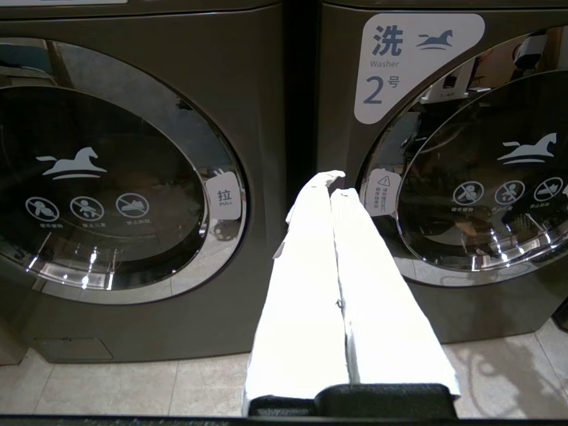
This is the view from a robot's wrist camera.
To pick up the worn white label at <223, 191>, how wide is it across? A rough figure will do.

0.05 metres

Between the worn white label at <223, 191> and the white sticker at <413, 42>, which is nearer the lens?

the white sticker

